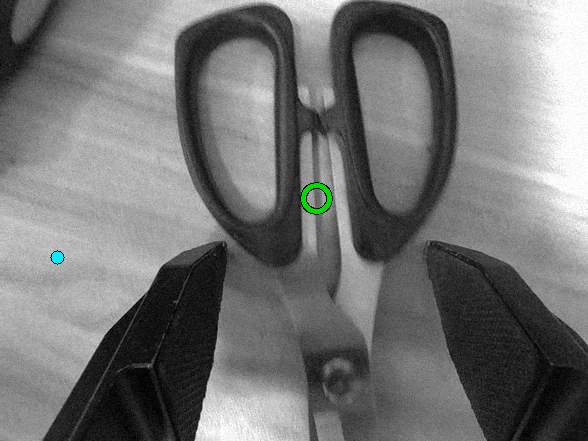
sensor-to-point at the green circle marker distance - 10.7 cm
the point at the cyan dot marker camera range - 10.9 cm
